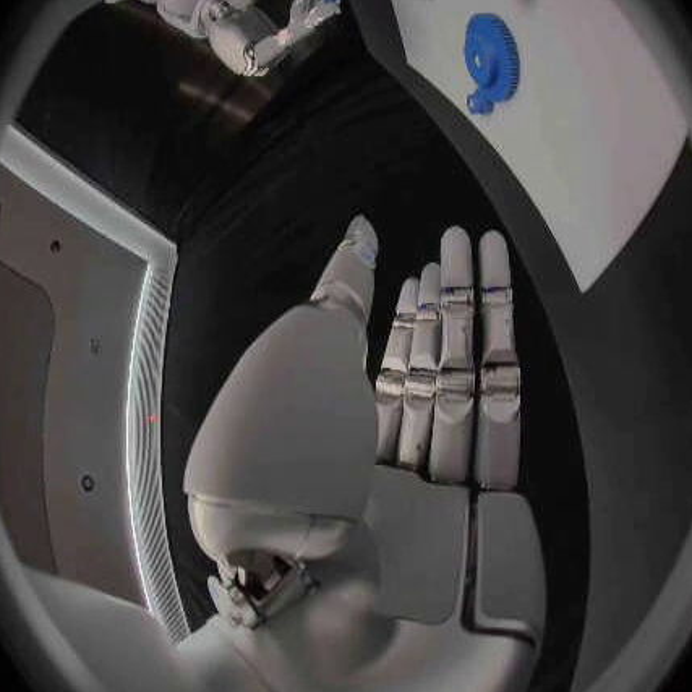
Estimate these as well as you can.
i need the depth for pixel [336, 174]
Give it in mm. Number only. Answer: 799
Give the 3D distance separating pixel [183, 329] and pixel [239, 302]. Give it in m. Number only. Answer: 0.570
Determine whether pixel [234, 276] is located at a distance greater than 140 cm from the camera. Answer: no
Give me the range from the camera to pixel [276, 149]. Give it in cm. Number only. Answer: 107.1
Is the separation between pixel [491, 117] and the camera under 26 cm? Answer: yes
